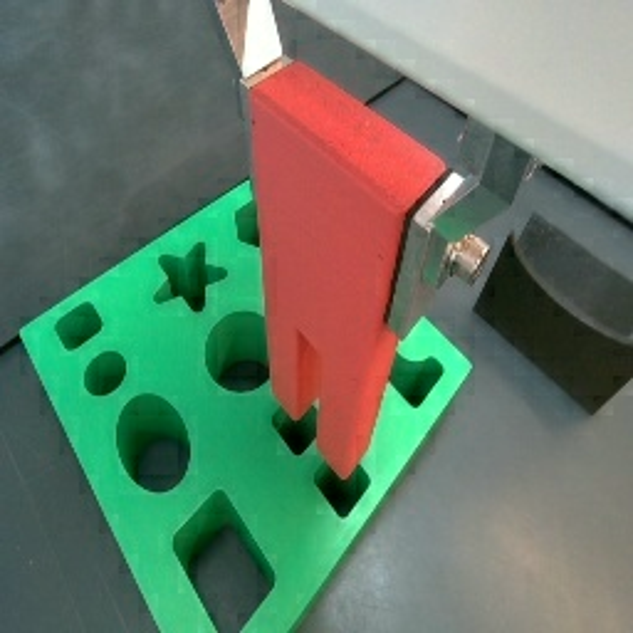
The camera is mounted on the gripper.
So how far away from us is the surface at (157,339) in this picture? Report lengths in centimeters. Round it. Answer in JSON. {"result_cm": 27}
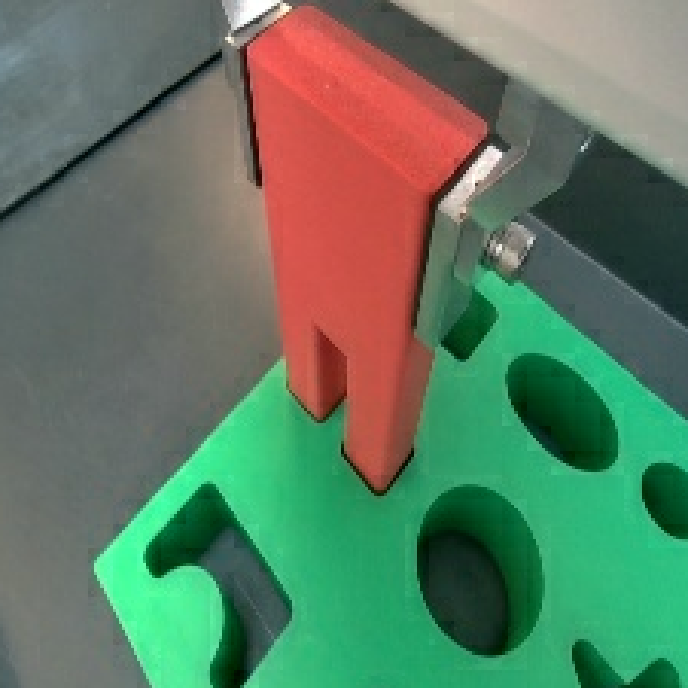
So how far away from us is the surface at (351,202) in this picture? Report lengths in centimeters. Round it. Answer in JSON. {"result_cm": 12}
